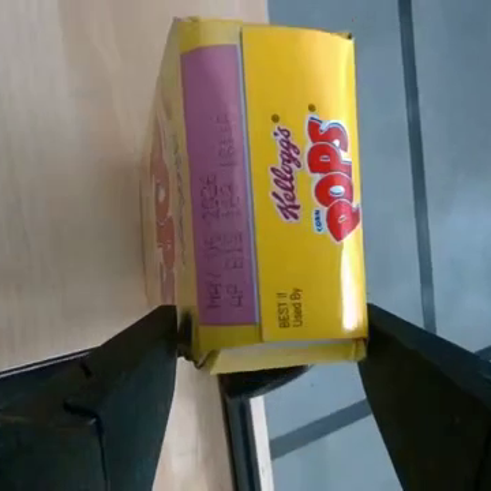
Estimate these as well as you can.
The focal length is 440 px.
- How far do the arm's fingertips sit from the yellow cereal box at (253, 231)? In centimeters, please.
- 3.3 centimeters
